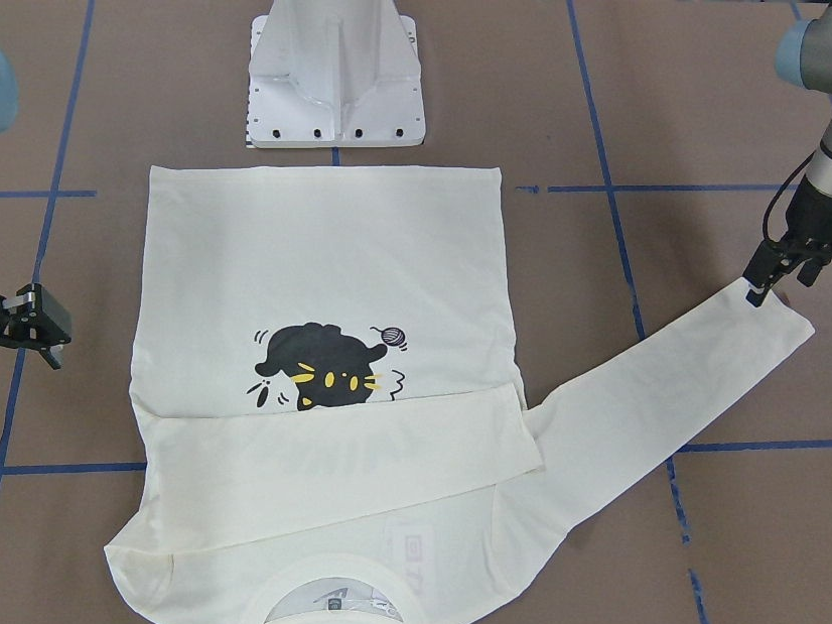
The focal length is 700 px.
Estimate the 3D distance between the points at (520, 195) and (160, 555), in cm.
68.3
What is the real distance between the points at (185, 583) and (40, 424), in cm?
27.0
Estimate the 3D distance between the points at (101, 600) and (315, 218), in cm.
55.2
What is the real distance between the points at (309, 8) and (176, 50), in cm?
30.4
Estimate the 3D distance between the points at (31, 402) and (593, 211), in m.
0.798
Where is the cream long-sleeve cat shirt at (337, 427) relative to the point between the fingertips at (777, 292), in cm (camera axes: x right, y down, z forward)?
-58.3, 17.3, -9.2
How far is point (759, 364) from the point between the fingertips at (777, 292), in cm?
10.3
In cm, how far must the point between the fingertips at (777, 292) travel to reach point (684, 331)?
13.8
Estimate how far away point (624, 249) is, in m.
0.980
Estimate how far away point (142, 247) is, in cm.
94.2
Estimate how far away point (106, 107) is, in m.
1.042
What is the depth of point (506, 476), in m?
0.820
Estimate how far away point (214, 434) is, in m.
0.829
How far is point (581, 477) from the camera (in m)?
0.839
